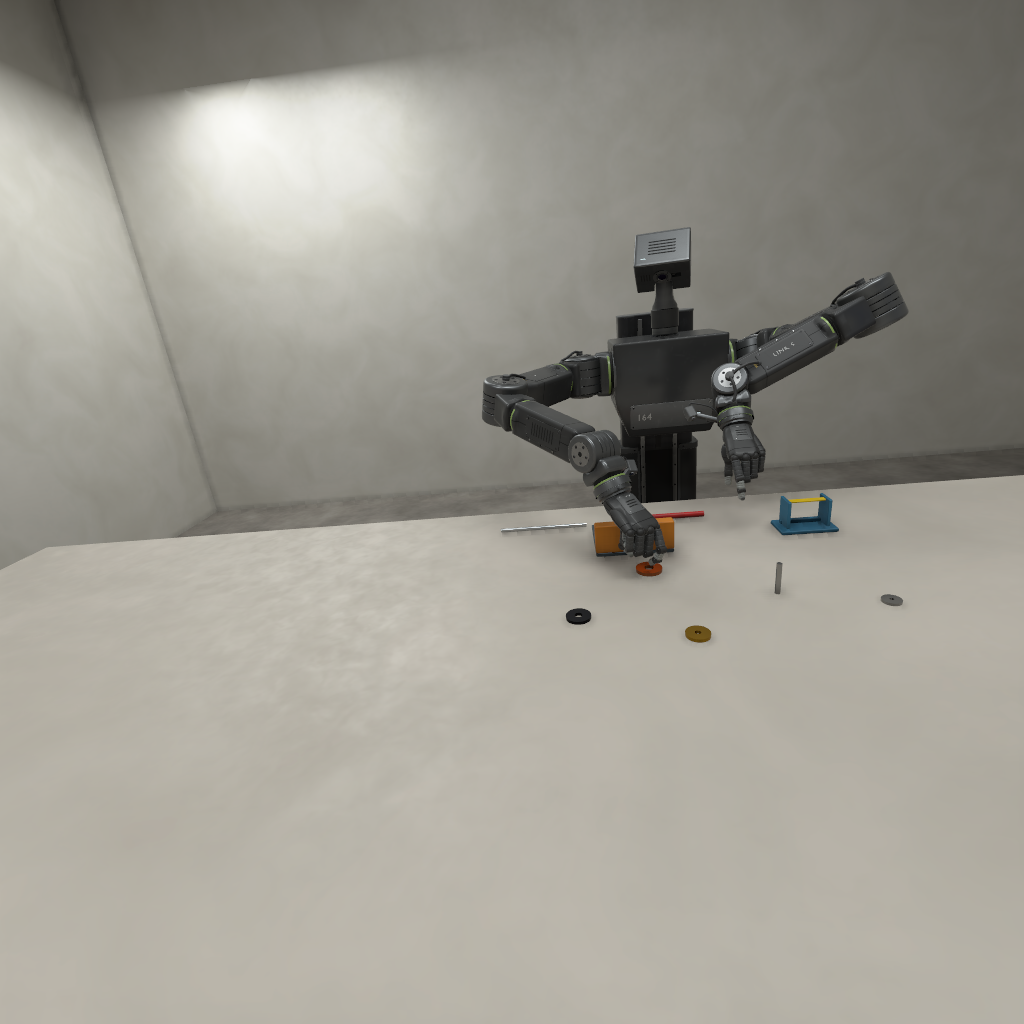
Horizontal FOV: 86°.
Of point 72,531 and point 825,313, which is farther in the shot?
point 72,531

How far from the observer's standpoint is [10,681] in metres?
0.82

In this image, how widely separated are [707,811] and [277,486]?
4334 millimetres

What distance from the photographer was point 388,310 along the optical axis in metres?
3.76

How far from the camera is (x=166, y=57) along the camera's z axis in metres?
3.32

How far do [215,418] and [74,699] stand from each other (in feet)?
12.70

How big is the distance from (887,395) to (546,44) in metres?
3.09

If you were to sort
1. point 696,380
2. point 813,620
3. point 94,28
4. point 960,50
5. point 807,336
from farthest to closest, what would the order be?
point 94,28
point 960,50
point 696,380
point 807,336
point 813,620

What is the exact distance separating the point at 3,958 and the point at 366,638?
46.4 cm

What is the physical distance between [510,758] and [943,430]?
14.587 feet

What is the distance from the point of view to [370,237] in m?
3.60

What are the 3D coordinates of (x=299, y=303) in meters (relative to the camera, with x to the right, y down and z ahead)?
(-1.473, -1.446, 3.786)

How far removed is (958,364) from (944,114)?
4.820 ft

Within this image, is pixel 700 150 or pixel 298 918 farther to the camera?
pixel 700 150

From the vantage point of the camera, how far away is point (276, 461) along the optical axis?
4.22 m

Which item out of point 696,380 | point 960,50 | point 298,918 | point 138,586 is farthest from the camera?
point 960,50

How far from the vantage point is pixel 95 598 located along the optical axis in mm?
1070

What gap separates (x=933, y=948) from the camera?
379mm

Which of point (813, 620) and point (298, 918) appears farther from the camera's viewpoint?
point (813, 620)

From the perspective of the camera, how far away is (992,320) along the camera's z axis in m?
3.50

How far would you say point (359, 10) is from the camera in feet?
10.40

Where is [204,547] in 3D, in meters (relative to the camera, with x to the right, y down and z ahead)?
(-0.714, 0.082, 1.268)

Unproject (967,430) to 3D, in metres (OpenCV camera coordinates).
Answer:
(3.137, -0.561, 3.760)
